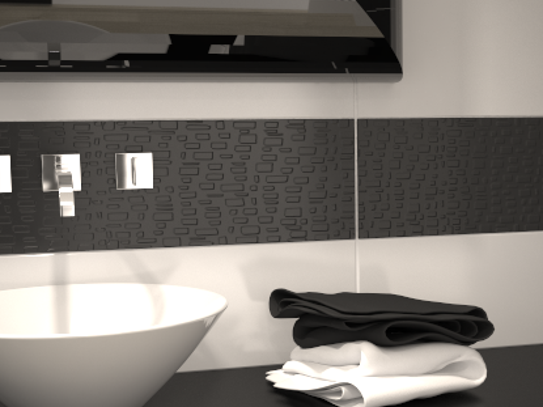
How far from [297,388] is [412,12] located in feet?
3.00

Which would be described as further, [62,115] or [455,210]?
[455,210]

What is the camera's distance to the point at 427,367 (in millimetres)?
2300

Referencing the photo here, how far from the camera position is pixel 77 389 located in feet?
6.74

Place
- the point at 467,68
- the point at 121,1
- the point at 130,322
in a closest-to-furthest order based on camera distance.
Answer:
the point at 121,1 < the point at 130,322 < the point at 467,68

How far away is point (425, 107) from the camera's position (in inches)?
106

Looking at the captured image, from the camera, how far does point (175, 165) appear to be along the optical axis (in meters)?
2.57

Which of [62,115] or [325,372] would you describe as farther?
[62,115]

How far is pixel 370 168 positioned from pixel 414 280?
287mm

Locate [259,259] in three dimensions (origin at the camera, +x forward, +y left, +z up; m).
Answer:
(2.63, 0.03, -0.13)

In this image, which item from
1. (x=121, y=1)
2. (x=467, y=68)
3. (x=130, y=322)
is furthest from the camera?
(x=467, y=68)

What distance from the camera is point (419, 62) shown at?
2.67m

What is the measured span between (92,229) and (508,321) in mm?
1007

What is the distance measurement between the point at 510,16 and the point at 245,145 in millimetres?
705

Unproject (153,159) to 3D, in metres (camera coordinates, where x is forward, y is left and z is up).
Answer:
(2.56, 0.25, 0.10)

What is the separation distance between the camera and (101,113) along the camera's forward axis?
99.5 inches

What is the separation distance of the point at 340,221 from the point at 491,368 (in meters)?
0.48

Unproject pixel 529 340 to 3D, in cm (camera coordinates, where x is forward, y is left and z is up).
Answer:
(279, -63, -34)

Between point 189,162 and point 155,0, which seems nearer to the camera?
point 155,0

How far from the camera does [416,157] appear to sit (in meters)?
2.69

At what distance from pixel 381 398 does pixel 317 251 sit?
1.78ft

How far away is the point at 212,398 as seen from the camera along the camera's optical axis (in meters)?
2.37

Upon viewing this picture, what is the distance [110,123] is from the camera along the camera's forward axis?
2.53 m
